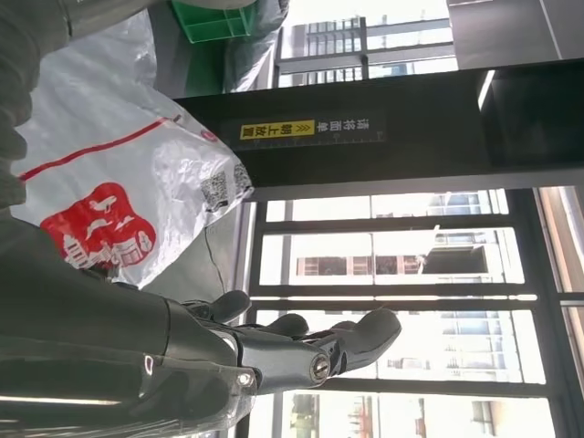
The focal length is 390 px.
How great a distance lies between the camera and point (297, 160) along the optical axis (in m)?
0.402

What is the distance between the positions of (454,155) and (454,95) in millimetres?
68

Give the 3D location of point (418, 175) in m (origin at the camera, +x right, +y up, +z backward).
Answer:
(0.117, 0.040, -0.363)

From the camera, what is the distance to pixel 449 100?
0.384 m

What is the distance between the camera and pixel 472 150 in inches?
14.14

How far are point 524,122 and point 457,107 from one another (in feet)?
0.198

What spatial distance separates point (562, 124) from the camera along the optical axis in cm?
35.2

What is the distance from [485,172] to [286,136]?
196mm

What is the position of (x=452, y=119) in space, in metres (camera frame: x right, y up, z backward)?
(0.154, 0.095, -0.376)

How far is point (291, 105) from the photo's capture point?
43.1 centimetres

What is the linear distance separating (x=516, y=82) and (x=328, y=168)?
0.200 m

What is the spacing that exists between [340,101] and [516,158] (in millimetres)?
179

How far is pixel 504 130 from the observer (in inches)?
14.14

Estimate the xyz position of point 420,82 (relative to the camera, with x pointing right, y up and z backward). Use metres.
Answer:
(0.131, 0.139, -0.401)

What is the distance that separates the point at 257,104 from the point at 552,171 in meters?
0.297

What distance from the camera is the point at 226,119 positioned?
0.442 m

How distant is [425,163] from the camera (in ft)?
1.201

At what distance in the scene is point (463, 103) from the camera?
0.379m
